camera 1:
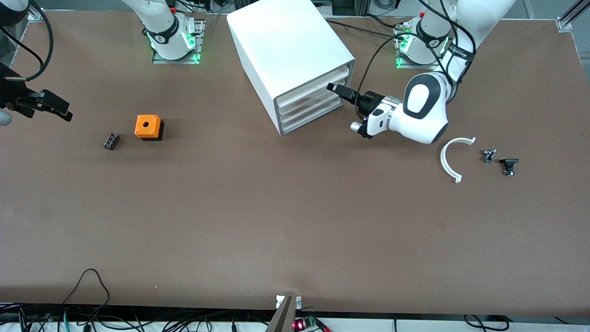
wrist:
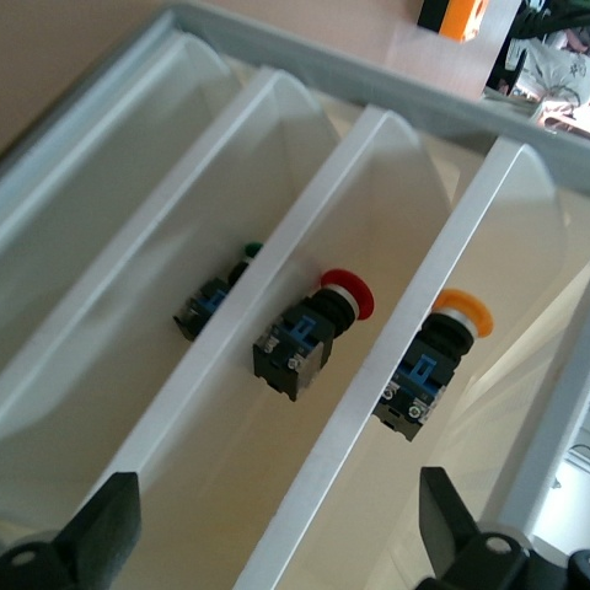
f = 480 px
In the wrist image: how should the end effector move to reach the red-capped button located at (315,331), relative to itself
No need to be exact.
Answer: Right 0.01m, then up 0.04m, then forward 0.06m
